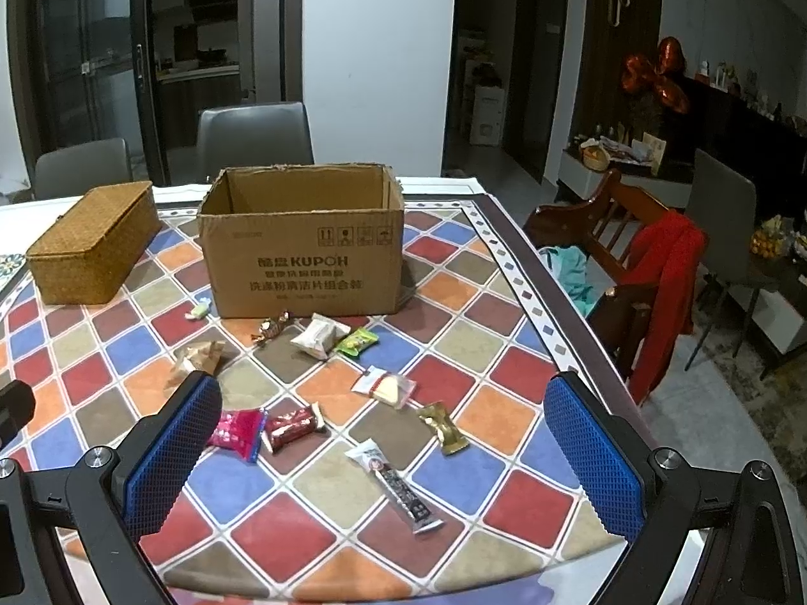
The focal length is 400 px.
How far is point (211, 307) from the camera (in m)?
0.498
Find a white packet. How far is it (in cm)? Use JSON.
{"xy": [320, 334], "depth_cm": 43.1}
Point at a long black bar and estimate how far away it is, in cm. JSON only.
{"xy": [400, 487], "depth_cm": 28.9}
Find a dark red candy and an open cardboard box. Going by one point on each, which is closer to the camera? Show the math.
Dark red candy: at (291, 427), depth ≈ 33.5 cm
Open cardboard box: at (307, 238), depth ≈ 42.3 cm
Comparison: 33.5 < 42.3
Closer: dark red candy
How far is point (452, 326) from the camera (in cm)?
48.8
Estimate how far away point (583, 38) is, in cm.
205.8
